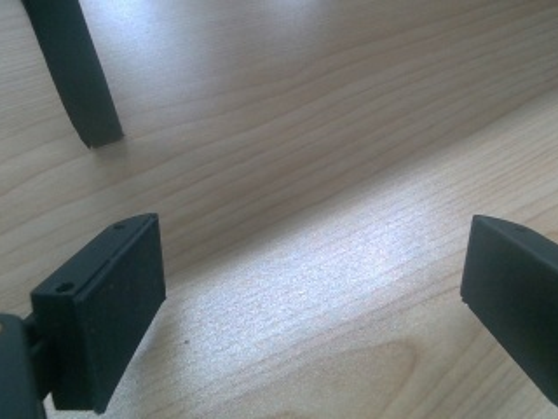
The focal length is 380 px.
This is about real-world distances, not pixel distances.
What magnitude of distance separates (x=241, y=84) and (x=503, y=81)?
131 mm

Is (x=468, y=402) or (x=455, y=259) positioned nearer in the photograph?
(x=468, y=402)

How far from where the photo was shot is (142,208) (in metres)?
0.132

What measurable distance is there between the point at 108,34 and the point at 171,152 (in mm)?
91

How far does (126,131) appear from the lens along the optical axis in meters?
0.152

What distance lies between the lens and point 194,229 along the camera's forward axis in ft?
0.421

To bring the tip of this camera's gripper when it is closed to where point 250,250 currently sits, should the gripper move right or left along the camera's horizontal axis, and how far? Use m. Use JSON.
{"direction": "left", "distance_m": 0.020}

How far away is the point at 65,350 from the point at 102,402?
0.041ft

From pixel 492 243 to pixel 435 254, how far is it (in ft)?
0.162

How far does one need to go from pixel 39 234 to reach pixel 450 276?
135 millimetres

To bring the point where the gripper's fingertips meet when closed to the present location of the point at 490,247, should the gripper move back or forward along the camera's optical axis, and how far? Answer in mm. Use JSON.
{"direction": "back", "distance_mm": 33}

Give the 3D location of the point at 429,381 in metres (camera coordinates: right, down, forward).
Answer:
(0.042, 0.048, 0.104)

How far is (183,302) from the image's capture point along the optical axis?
0.113 meters

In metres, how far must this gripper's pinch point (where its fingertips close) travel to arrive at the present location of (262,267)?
0.021

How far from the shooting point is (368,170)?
149 millimetres

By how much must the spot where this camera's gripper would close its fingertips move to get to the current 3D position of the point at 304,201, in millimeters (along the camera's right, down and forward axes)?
(-1, -10, 24)

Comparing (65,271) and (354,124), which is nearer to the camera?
(65,271)

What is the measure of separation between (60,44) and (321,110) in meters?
0.101

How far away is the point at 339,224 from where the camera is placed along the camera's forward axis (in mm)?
133

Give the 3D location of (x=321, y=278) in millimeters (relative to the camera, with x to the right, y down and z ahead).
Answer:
(14, 22, 121)

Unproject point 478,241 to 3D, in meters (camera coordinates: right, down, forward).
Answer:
(0.045, 0.007, 0.085)

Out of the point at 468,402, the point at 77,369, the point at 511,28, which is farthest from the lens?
the point at 511,28

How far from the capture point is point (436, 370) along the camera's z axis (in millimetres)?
106

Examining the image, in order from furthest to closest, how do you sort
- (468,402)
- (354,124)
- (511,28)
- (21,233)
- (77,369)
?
(511,28) → (354,124) → (21,233) → (468,402) → (77,369)

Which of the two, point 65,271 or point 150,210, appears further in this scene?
point 150,210

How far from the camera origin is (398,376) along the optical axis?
0.344 ft

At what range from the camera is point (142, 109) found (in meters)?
0.161
